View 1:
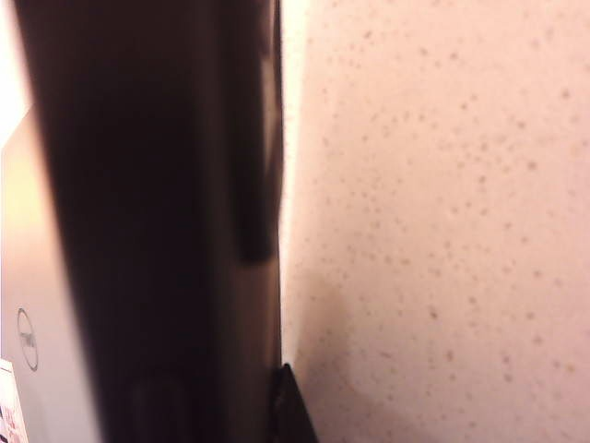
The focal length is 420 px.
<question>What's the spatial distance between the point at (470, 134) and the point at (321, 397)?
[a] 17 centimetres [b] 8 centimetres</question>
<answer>[b] 8 centimetres</answer>
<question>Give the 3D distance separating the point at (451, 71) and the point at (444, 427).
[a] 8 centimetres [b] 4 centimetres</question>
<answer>[a] 8 centimetres</answer>
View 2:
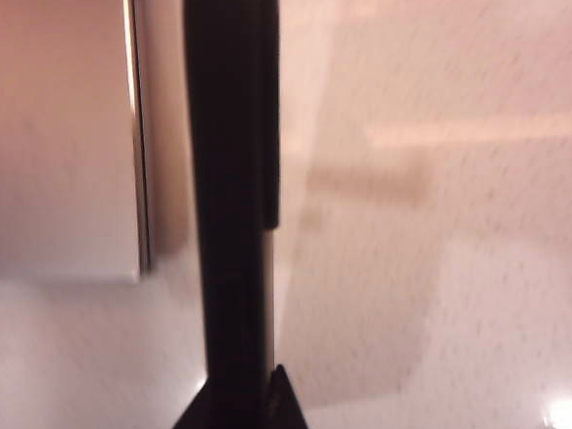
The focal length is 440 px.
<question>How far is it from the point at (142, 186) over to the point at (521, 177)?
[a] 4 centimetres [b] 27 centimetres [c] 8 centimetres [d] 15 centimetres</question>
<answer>[d] 15 centimetres</answer>
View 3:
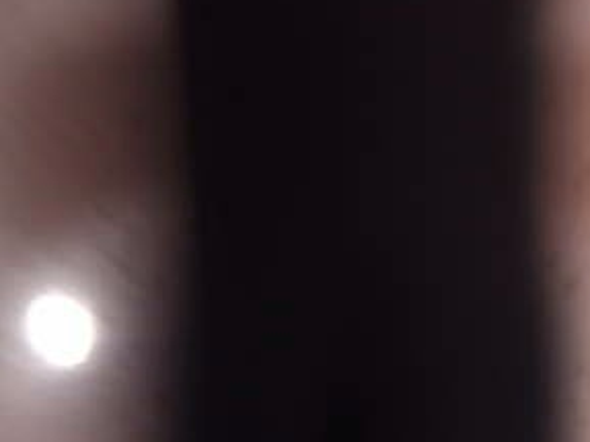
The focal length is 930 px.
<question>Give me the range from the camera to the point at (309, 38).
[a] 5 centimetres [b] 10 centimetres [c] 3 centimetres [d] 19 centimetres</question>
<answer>[b] 10 centimetres</answer>
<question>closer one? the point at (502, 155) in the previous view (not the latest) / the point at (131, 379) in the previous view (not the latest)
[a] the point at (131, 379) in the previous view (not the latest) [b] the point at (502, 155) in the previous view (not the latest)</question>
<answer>[b] the point at (502, 155) in the previous view (not the latest)</answer>
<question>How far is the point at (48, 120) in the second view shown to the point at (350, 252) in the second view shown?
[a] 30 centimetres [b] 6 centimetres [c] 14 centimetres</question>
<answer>[c] 14 centimetres</answer>
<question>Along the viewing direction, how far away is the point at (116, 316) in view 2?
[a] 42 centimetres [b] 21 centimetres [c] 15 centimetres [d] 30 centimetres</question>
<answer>[b] 21 centimetres</answer>
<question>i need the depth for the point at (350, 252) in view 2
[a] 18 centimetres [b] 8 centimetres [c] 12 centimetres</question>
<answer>[a] 18 centimetres</answer>
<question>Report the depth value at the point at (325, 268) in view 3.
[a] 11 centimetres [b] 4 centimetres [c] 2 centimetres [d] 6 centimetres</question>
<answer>[a] 11 centimetres</answer>
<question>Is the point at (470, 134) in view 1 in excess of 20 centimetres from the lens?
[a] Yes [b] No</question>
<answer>[b] No</answer>
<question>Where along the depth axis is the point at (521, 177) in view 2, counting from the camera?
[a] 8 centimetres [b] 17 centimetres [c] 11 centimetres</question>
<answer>[b] 17 centimetres</answer>
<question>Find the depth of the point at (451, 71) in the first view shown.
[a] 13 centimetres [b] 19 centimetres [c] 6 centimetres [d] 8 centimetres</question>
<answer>[d] 8 centimetres</answer>
